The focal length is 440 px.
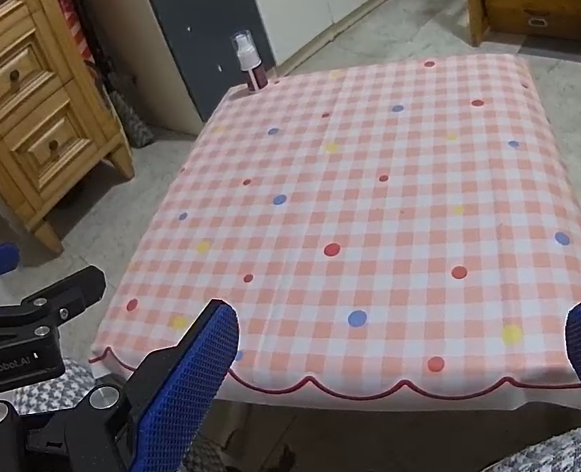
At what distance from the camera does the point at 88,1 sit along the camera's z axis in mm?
1289

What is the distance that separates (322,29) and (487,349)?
1.662 metres

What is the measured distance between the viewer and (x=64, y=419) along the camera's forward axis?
73mm

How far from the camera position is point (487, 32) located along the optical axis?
55.29 inches

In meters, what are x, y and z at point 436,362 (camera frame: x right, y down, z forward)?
(0.099, 0.091, 0.288)

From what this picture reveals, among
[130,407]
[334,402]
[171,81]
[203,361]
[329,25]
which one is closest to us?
[130,407]

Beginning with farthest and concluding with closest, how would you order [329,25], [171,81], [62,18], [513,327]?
[329,25], [171,81], [62,18], [513,327]

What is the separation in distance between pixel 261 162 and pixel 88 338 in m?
0.806

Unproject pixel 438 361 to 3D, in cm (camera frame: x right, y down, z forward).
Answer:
(10.0, 9.0, 28.8)

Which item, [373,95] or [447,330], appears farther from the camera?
[373,95]

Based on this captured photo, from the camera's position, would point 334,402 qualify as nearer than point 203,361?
No

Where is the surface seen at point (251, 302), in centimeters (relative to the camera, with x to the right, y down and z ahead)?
(-3.6, 5.8, 38.4)

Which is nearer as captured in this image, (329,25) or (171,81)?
(171,81)

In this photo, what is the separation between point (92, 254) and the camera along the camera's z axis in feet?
4.148

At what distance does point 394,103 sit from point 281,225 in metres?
0.222

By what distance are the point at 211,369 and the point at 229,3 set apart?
1422 mm

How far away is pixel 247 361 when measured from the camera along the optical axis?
0.344 meters

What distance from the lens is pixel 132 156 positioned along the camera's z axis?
157.5cm

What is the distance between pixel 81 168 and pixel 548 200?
4.293 ft

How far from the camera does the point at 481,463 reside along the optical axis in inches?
22.60

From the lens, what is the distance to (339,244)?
39.3 cm

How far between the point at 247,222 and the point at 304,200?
64 mm

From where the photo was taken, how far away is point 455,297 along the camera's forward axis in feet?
1.041
